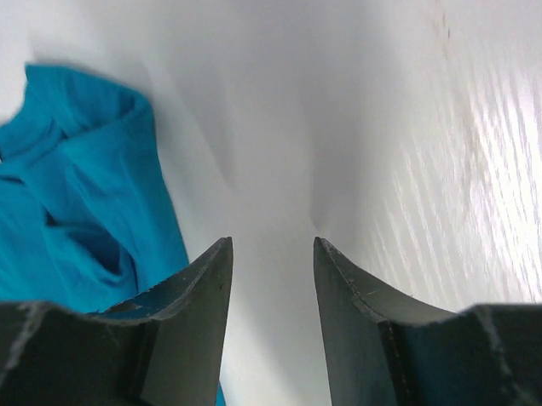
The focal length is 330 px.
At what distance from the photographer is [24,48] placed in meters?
0.192

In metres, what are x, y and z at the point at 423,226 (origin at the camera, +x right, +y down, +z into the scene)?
(0.068, 0.010, 0.147)

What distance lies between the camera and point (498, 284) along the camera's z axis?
0.476 ft

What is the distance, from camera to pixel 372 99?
0.136 m

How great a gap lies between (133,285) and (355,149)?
16.2 centimetres

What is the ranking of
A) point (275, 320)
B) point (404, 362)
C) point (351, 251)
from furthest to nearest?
point (275, 320) → point (351, 251) → point (404, 362)

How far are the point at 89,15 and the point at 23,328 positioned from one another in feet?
0.605

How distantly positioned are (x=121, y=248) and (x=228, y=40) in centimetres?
13.7

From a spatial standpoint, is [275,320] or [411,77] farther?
[275,320]

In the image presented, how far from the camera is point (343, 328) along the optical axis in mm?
84

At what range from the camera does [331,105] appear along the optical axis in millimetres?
143

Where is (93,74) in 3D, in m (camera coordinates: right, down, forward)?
(-0.096, -0.069, 0.181)

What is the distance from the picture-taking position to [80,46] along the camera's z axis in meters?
0.178

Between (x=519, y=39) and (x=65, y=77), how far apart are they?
208mm

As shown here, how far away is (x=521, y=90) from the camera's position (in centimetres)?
11.8

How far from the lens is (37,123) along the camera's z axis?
0.203 metres

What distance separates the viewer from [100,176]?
183mm

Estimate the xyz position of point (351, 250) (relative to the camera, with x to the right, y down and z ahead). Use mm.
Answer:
(40, 23, 164)

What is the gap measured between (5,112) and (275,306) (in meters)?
0.208

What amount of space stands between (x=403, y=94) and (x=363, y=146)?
0.084ft

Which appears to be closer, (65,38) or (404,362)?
(404,362)

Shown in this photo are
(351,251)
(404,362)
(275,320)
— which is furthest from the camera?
(275,320)

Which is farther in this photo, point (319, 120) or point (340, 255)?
point (319, 120)
